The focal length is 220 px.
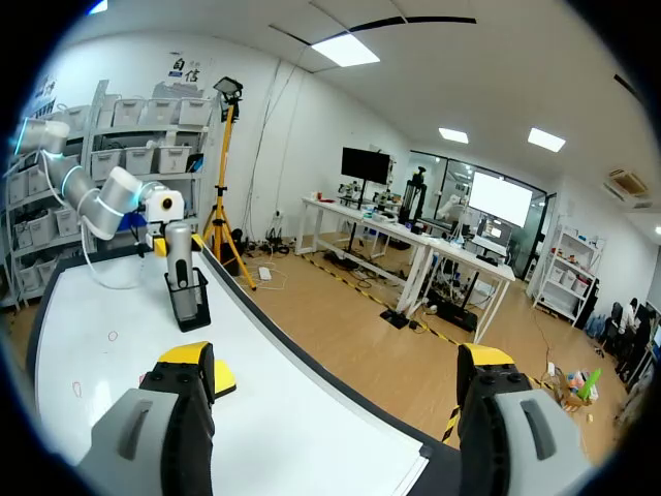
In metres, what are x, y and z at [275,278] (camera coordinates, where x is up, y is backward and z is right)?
(-0.258, -2.139, -0.613)

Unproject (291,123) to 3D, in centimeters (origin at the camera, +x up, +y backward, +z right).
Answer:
(179.1, -259.2, -60.9)

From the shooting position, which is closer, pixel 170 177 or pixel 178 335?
pixel 178 335

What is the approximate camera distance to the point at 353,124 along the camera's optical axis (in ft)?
11.388

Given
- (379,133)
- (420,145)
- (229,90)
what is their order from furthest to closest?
(420,145), (379,133), (229,90)

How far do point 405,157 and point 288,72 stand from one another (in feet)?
13.104

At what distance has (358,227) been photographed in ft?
13.944

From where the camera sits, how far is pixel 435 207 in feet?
17.404

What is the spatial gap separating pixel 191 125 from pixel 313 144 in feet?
6.700

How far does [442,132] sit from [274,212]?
3739 millimetres

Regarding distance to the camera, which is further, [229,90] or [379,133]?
[379,133]

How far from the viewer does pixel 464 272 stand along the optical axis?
277.2cm

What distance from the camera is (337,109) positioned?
3052 millimetres

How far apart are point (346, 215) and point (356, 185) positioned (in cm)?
126.4

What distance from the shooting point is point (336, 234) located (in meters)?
4.119

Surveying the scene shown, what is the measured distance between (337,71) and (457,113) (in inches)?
77.52

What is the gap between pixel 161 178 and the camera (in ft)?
4.174

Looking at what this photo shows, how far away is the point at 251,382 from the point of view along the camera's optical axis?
0.916ft

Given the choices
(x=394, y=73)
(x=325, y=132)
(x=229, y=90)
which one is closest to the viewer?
(x=229, y=90)

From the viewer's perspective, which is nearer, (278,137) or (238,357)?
(238,357)

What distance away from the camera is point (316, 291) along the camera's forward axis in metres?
2.073

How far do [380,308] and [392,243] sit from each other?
2511 millimetres

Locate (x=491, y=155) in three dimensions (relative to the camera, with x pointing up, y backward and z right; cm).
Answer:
(226.9, -374.3, 361.8)
